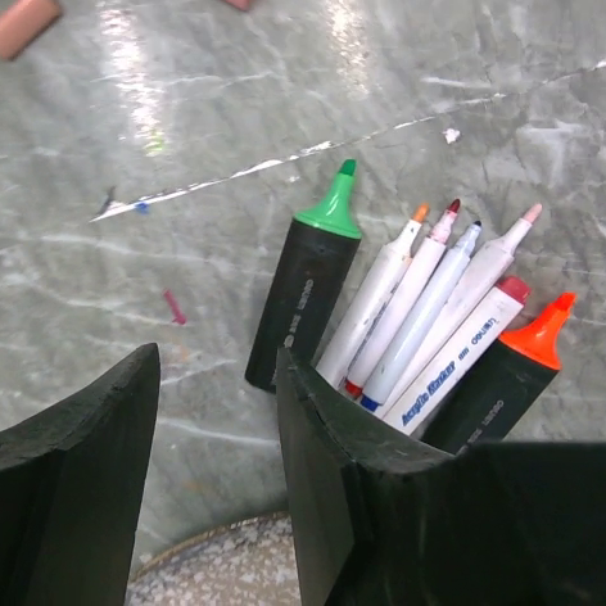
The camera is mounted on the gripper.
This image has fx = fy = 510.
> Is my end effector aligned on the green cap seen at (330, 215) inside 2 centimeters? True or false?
False
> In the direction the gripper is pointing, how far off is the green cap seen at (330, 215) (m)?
0.062
